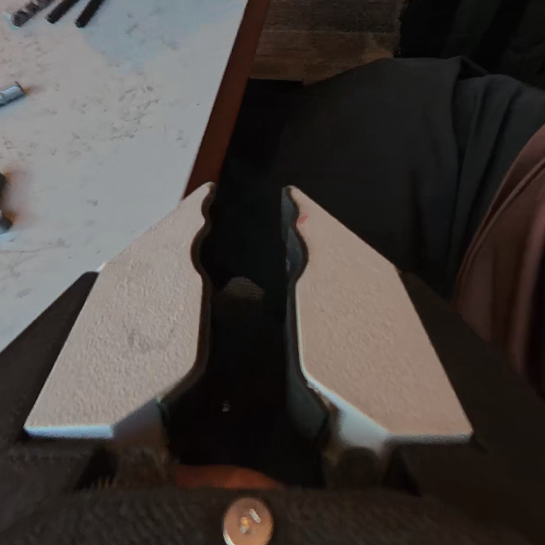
Input: Next: depth of pixel (518, 69) minus depth of pixel (204, 160).
Output: The front-to-back separation from pixel (204, 160) back to pixel (518, 69) is 503 millimetres.
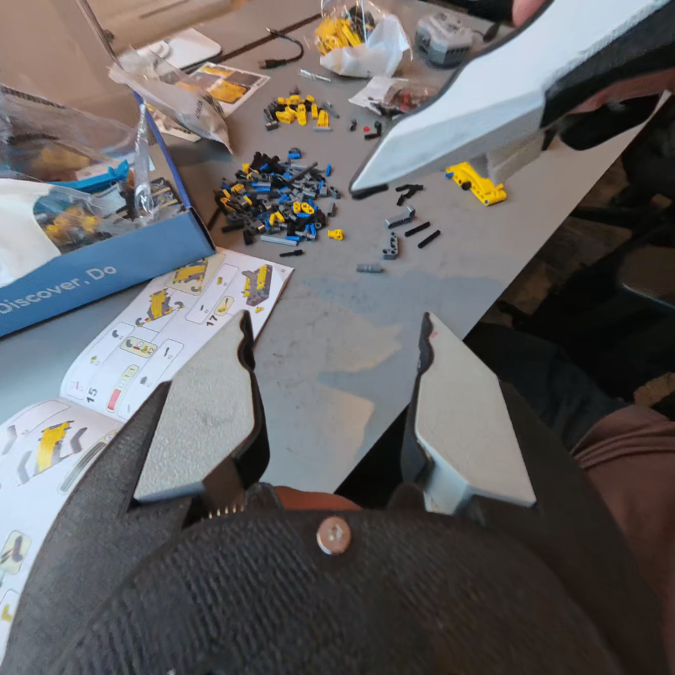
Input: Next: depth of pixel (322, 137) minus depth of the open instruction booklet at (175, 328).
Output: The front-to-back separation from the open instruction booklet at (175, 328) back to pixel (322, 137) is 130 millimetres.
